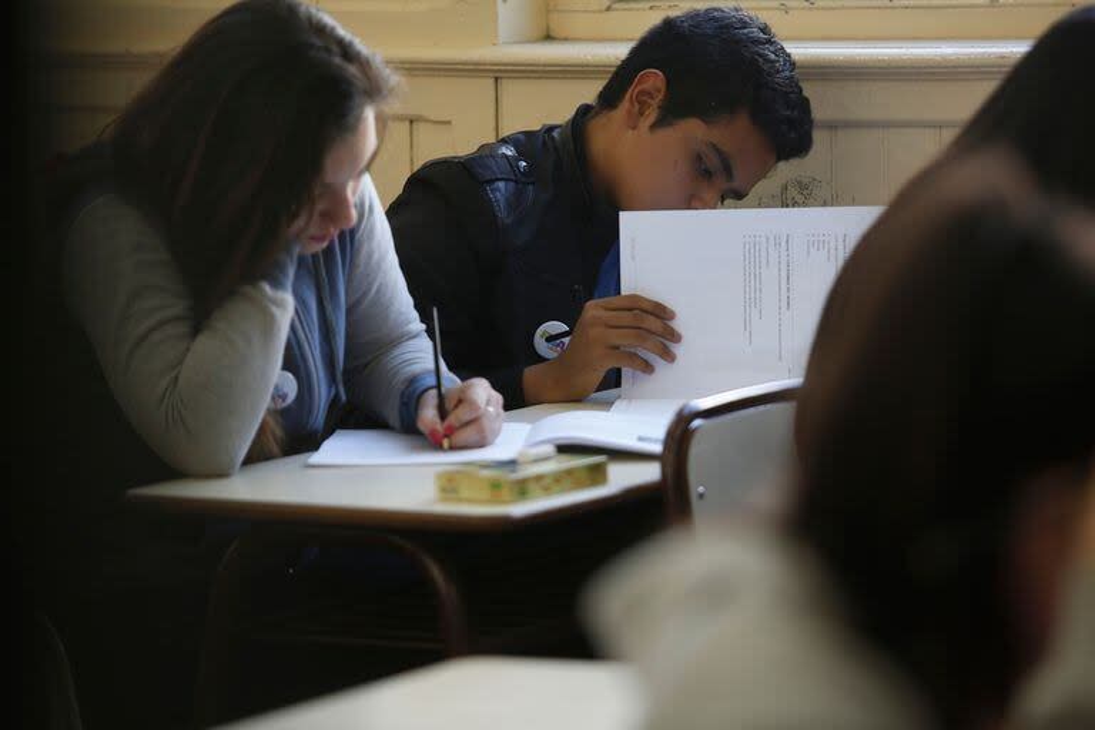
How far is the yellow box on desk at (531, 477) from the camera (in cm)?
331.1
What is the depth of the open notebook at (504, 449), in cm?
355.1
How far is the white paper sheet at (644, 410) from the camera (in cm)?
374.2
